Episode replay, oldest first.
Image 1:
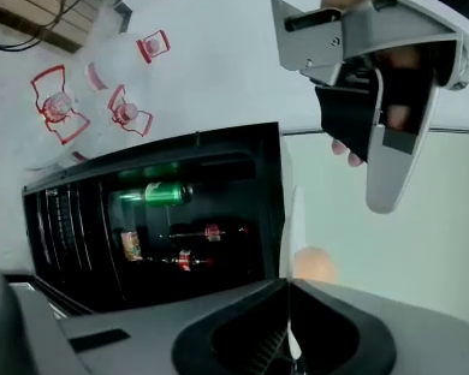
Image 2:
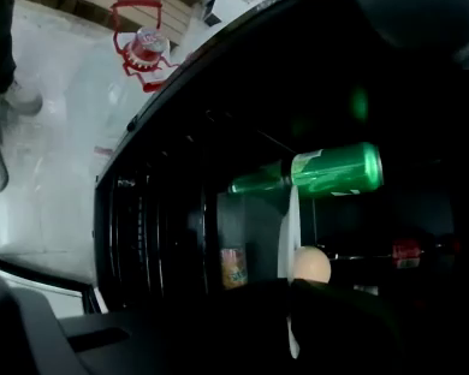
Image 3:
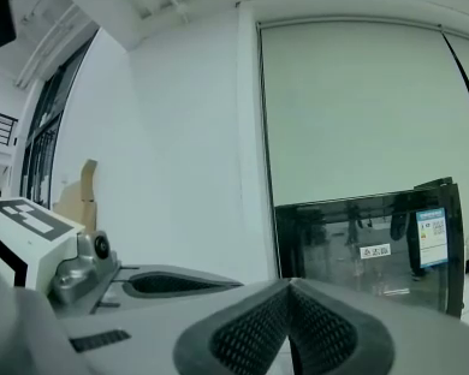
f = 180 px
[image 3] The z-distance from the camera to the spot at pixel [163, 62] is 53 in.
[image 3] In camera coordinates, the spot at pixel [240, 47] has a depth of 43 in.
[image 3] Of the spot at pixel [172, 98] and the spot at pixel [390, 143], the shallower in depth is the spot at pixel [390, 143].
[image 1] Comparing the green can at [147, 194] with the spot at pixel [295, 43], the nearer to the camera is the spot at pixel [295, 43].
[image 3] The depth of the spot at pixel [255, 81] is 42 in.
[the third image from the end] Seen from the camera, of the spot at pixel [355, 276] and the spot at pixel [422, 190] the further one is the spot at pixel [355, 276].
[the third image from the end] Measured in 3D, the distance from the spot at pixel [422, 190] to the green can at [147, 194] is 47 in.
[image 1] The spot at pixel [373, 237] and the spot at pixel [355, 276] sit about 10 in from each other.
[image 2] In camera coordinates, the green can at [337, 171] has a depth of 8 in.
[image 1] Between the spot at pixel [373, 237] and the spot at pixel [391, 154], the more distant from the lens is the spot at pixel [373, 237].
